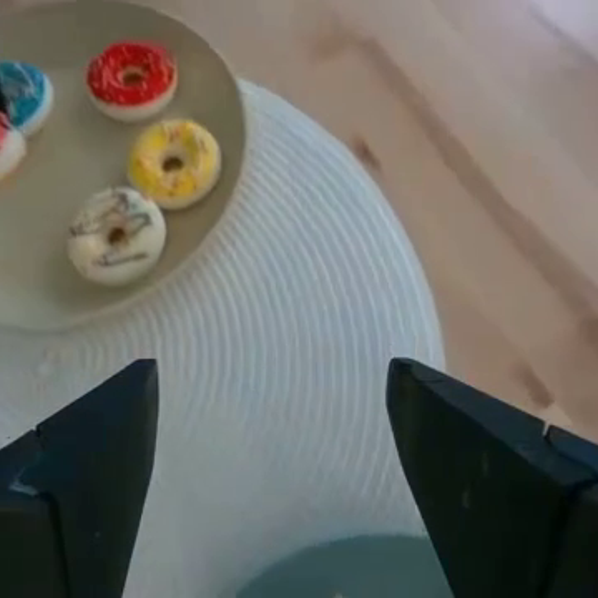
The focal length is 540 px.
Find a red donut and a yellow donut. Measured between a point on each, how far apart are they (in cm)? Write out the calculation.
Red donut: pixel (133, 67), depth ≈ 29.7 cm
Yellow donut: pixel (175, 160), depth ≈ 28.5 cm
Difference in the image plane ≈ 5.9 cm
Depth difference = 29.7 - 28.5 = 1.2 cm
Straight-line distance = √(difference in the image plane² + depth difference²) = √(5.9² + 1.2²) = 6.0 cm
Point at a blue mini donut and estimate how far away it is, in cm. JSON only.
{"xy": [24, 80], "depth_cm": 29.5}
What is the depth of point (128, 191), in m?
0.27
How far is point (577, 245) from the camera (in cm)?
27.0
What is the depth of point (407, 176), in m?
0.29
